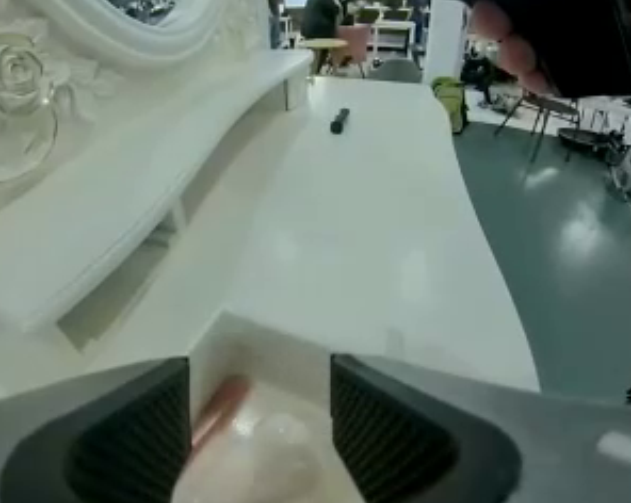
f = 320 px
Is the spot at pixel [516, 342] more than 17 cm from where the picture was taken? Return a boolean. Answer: True
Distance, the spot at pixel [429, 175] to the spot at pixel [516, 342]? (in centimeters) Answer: 24.6 cm.
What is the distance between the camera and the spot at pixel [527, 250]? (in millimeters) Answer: 1481 mm.
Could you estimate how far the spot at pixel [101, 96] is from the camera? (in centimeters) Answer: 25.5 cm.
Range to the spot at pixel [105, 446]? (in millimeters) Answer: 65 mm.
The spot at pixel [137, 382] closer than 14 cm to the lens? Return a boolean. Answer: True
